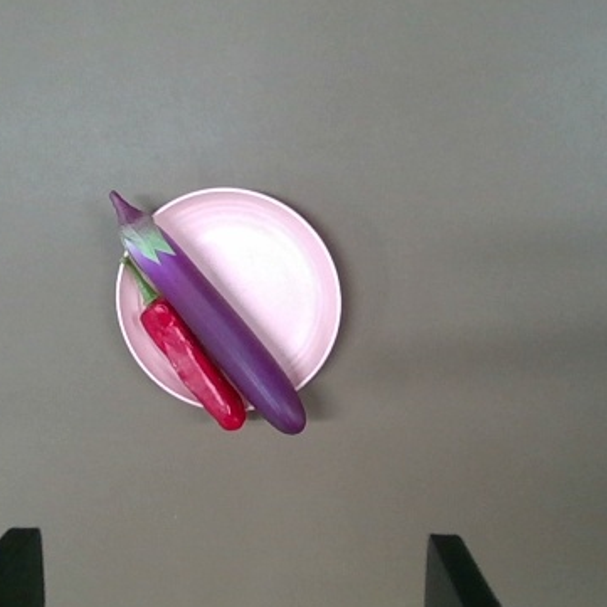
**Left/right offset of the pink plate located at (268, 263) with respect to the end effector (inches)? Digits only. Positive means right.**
+0.1

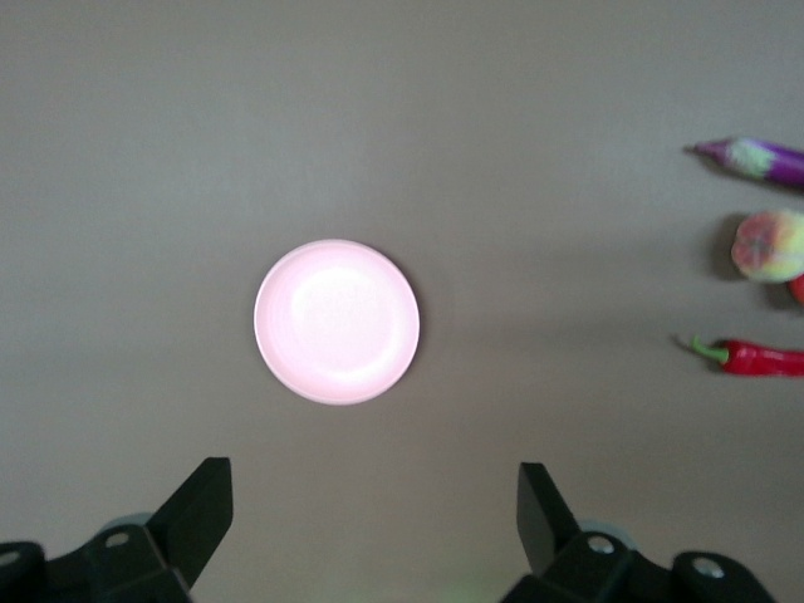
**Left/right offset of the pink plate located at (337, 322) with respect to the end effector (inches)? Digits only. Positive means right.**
-2.9

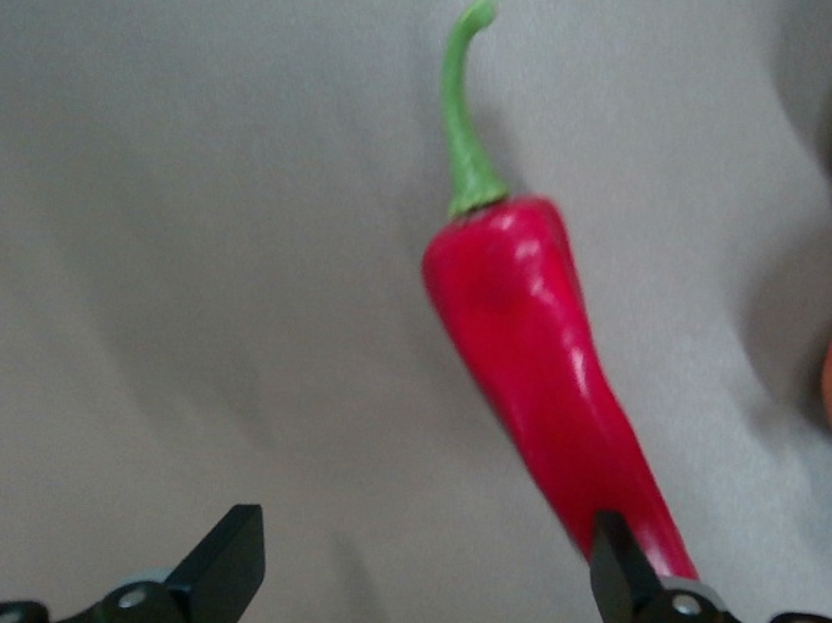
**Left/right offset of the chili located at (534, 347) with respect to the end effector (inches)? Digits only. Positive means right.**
+1.1

